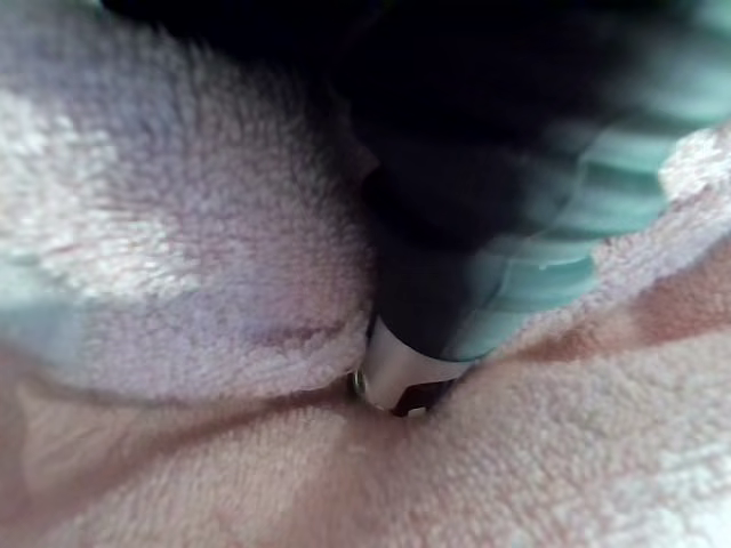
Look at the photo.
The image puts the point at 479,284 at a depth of 8.5cm.
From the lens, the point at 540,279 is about 8.8cm away.
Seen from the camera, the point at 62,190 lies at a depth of 8.2cm.
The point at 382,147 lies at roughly 7.8cm from the camera.
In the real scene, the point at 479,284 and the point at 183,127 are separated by 8.1cm, point to point.
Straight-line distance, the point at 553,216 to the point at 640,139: 1.9cm.
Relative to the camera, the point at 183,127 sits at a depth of 8.3cm.
